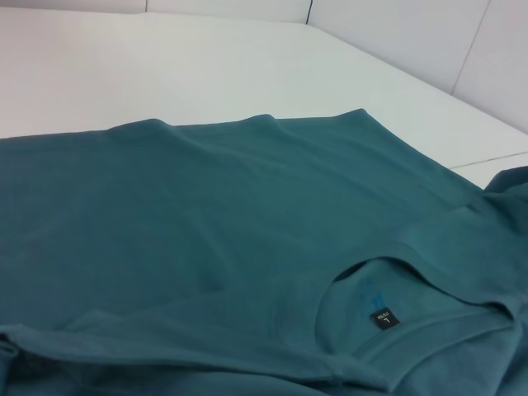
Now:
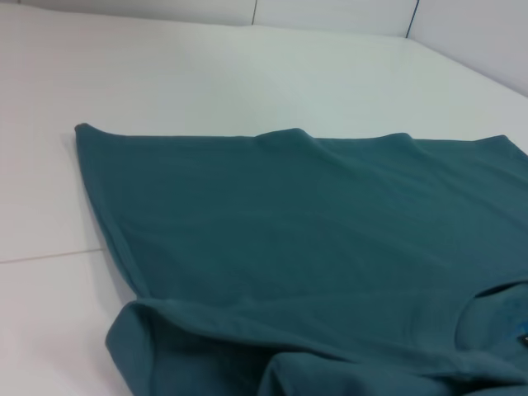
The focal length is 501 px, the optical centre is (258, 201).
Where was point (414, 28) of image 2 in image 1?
[313, 15]
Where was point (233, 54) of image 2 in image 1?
[124, 45]
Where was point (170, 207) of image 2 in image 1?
[39, 220]
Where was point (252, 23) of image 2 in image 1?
[146, 11]
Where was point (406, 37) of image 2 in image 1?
[305, 23]
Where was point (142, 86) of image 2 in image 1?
[16, 84]
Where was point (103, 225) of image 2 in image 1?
out of view
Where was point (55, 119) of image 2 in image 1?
out of view
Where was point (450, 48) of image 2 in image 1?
[347, 33]
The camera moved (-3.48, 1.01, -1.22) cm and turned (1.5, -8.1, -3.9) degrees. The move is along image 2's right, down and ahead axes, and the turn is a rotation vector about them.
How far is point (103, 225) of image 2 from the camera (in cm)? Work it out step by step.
Match in image 1: out of view, so can't triangulate
Estimated depth ≈ 35.2 cm
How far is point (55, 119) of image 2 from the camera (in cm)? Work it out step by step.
Match in image 1: out of view, so can't triangulate
Estimated depth ≈ 47.4 cm
